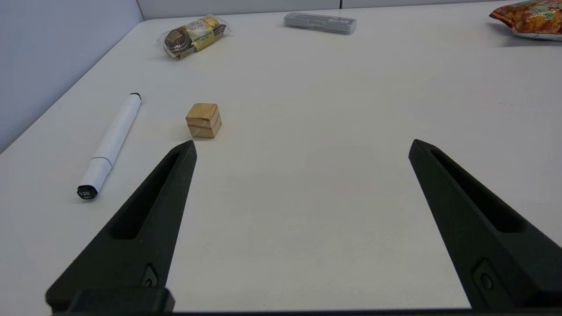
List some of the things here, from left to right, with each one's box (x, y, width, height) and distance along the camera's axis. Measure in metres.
1. white marker: [77, 93, 64, 106], 0.251 m
2. wrapped snack bar: [156, 15, 76, 44], 0.419 m
3. wooden cube: [186, 103, 36, 35], 0.272 m
4. clear plastic case: [284, 12, 73, 23], 0.458 m

